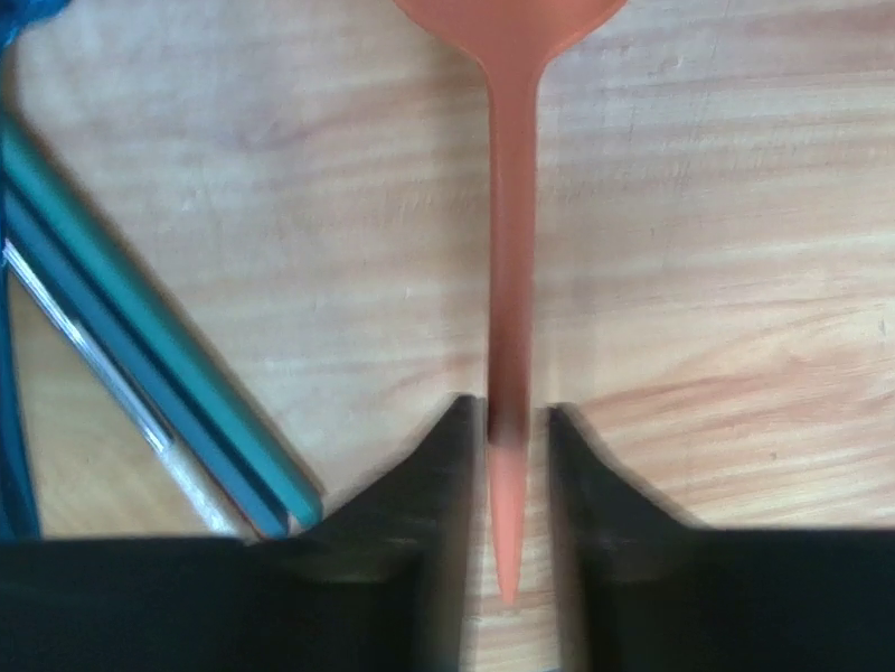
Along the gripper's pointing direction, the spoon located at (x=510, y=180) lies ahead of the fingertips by 0.024 m.
